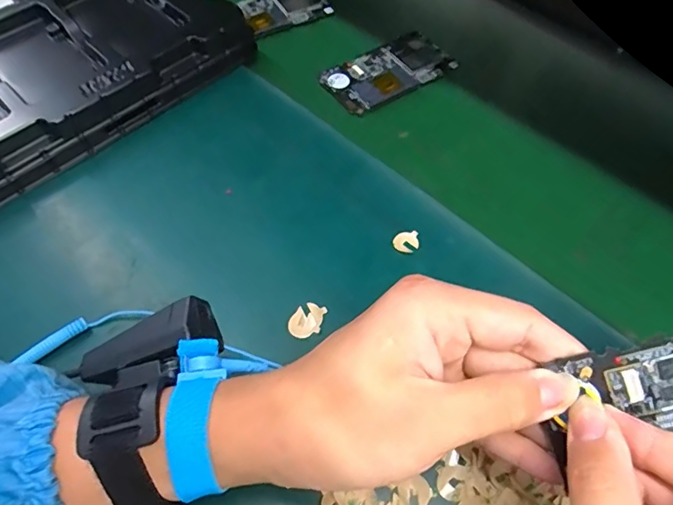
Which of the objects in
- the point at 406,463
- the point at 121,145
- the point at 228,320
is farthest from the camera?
the point at 121,145

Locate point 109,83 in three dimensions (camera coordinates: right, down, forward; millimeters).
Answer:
(-181, -135, 389)

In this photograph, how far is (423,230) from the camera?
0.353 meters

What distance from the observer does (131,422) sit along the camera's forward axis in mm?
207

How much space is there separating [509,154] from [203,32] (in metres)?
0.281

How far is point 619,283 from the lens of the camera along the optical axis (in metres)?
0.337

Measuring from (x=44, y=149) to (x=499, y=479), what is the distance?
1.264ft

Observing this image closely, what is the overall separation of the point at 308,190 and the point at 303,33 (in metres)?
0.210

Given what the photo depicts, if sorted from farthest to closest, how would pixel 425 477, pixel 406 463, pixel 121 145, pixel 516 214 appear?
pixel 121 145, pixel 516 214, pixel 425 477, pixel 406 463

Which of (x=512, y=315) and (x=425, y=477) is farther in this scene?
(x=425, y=477)

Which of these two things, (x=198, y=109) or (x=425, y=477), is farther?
(x=198, y=109)

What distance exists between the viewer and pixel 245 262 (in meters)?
0.353

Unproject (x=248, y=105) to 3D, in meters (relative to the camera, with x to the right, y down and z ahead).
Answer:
(-0.076, -0.126, 0.418)

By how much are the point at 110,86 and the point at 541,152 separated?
1.170ft

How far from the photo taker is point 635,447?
0.180m

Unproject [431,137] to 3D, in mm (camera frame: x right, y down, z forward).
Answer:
(80, -97, 409)

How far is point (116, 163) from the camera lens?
1.306 ft

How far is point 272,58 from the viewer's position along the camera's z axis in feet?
1.532

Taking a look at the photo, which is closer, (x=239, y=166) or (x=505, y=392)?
(x=505, y=392)

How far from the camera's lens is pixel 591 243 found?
1.176 ft

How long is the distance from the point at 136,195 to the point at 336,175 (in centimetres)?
15.5

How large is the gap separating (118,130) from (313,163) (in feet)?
0.545

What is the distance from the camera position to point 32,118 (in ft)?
1.205
